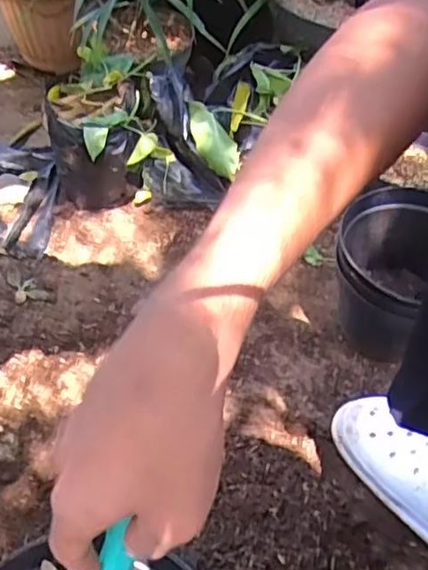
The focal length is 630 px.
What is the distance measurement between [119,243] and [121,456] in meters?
0.725

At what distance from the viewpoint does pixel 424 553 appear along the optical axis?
66.7 cm

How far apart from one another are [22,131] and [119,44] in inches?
9.22

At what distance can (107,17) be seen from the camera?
1028 millimetres

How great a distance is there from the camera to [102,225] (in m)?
0.989

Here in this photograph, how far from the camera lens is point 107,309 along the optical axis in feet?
2.904

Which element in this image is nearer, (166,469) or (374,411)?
(166,469)

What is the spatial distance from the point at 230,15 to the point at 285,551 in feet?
2.675

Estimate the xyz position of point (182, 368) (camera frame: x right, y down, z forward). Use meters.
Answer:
(-0.013, 0.033, 0.253)

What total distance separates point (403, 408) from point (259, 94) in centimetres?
59.5

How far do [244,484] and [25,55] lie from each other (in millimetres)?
944

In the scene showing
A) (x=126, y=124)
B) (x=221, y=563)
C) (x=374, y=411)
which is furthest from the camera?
(x=126, y=124)

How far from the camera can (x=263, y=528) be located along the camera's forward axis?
648mm

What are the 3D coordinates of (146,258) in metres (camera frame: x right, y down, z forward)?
(-0.103, -0.041, 0.951)

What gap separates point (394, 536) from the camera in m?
0.674

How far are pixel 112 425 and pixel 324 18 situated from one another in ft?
2.876

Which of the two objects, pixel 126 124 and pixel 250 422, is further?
pixel 126 124

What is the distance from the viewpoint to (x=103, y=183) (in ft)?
3.100

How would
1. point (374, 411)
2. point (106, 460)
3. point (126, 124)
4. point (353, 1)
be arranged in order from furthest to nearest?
1. point (353, 1)
2. point (126, 124)
3. point (374, 411)
4. point (106, 460)

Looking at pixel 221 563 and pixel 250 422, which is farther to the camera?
pixel 250 422

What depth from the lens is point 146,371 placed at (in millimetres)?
253

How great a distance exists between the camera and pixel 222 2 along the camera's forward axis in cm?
100.7

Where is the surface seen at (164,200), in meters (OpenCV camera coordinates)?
(-0.079, -0.135, 1.004)
